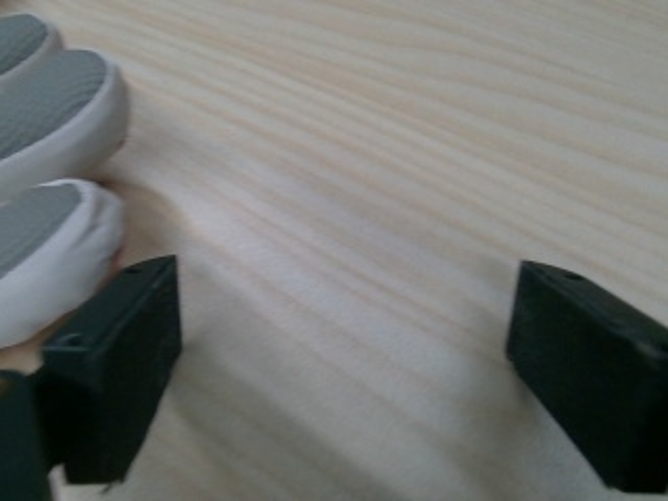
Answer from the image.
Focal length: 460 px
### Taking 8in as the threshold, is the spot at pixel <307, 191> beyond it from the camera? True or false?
false

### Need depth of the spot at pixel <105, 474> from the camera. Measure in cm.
6.0

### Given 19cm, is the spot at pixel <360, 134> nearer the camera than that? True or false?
true

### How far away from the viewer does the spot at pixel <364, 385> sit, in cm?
9.9

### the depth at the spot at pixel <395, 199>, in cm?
12.3

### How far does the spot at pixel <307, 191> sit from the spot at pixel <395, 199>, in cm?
2.4

